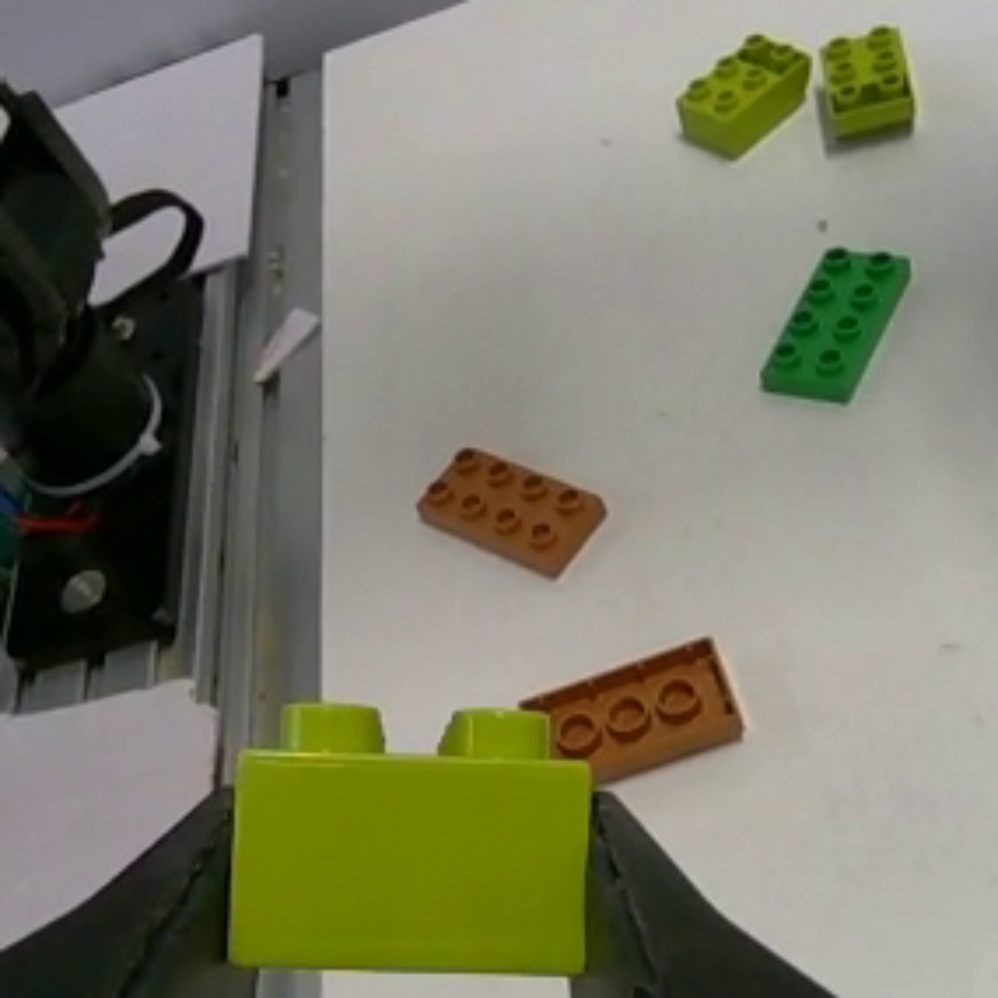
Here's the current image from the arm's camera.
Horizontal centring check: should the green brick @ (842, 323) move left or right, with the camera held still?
left
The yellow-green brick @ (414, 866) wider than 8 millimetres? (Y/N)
Y.
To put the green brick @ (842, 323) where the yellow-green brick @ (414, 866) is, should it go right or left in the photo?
left
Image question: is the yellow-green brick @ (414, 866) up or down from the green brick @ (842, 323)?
down
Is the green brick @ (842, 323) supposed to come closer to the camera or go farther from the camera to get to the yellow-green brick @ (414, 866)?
closer
